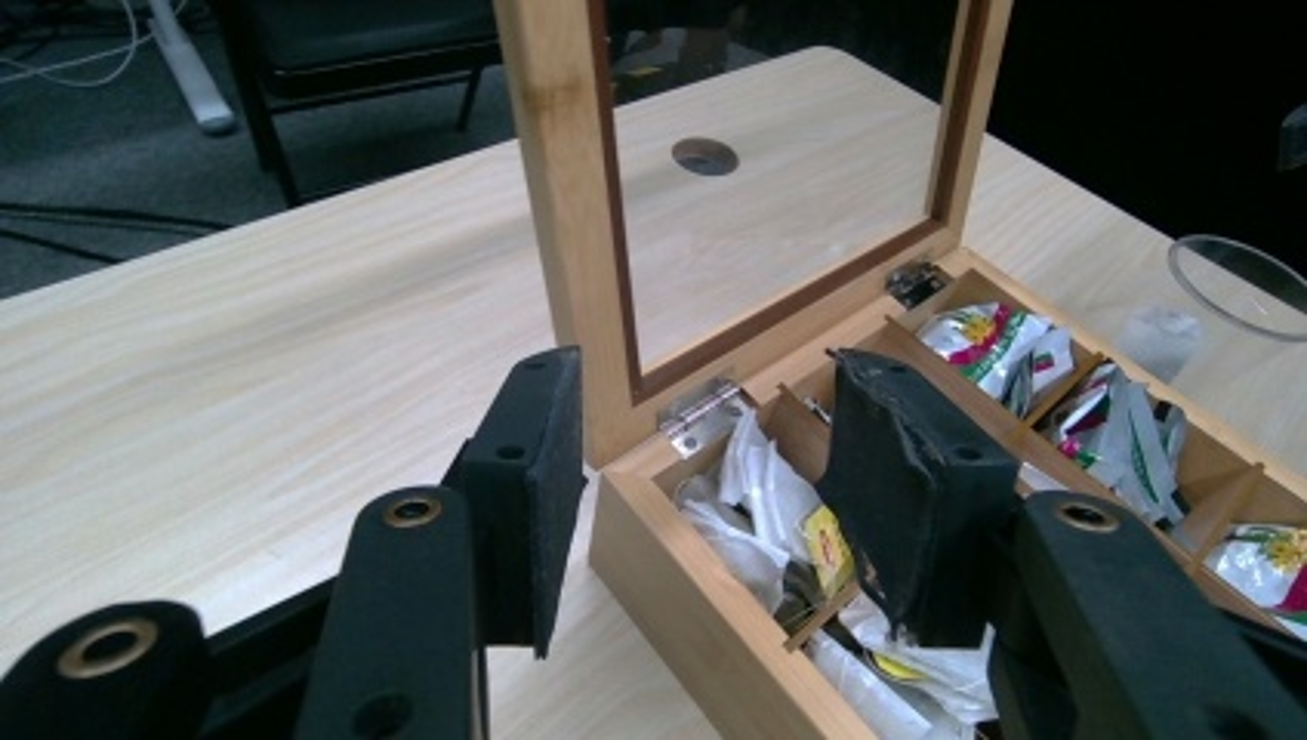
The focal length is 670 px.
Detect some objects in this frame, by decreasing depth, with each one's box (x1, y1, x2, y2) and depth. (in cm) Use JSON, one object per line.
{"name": "black chair", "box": [210, 0, 502, 207], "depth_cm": 90.8}
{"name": "tea bag packet", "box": [919, 302, 1051, 401], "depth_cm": 31.1}
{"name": "tea bag packet", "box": [1002, 327, 1073, 416], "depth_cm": 29.9}
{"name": "tea bag packet", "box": [1153, 401, 1187, 469], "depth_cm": 27.6}
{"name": "wooden tea box", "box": [496, 0, 1307, 737], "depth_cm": 23.8}
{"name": "tea bag packet", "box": [838, 595, 999, 725], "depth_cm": 19.4}
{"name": "tea bag packet", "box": [805, 632, 934, 740], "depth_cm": 18.9}

